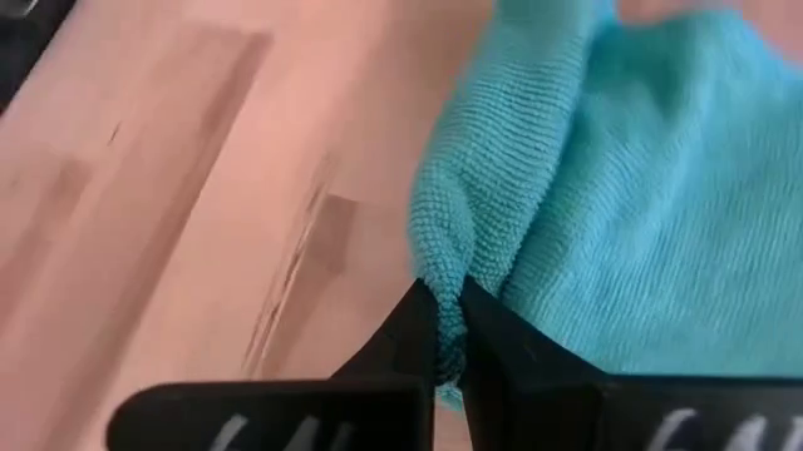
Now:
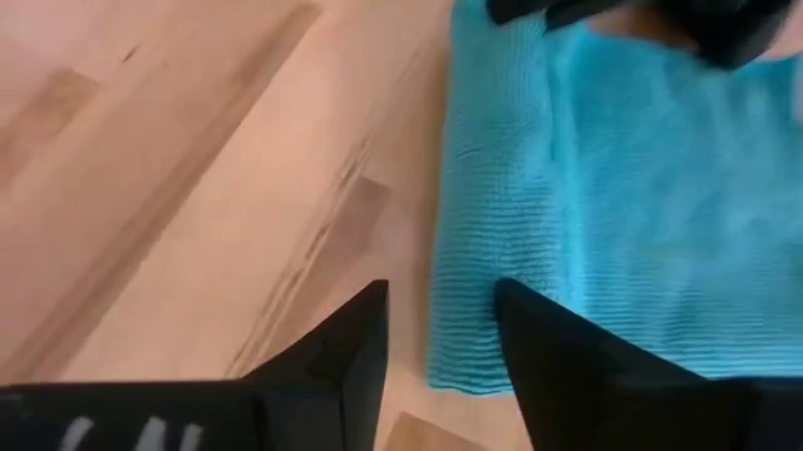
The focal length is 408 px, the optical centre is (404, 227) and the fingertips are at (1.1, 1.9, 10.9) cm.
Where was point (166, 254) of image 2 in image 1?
[161, 313]
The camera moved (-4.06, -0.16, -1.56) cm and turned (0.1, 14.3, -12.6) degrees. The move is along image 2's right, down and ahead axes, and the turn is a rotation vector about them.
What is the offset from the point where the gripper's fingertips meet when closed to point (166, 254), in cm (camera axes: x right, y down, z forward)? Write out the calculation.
Match in image 1: (161, 313)
Lens distortion: small
Corrected for the turn = (161, 313) rotated by (-0.1, -14.3, 12.6) degrees = (-22, 253)
Disparity in x = -22 - 166 = -188 px
Pixels from centre = -22 - 404 = -426 px
Depth = (focal length × move right - pixels from centre × move ahead) / disparity = (408 × (-4.06) - (-426) × (-1.56)) / (-188) = (-1656.48 - 664.56) / (-188) = -2321.04 / (-188) = 12.3 cm
Right of the camera = (x - centre x) × depth / focal length = (166 - 404) × 12.3 / 408 = -7.2 cm
Down from the camera = (y - centre y) × depth / focal length = (254 - 227) × 12.3 / 408 = 0.8 cm
From the fingertips = (right, down, depth) - fingertips = (-7.2, 0.8, 12.3) - (1.1, 1.9, 10.9) = (-8.3, -1.1, 1.4) cm
Is that point where the fingertips would close? no
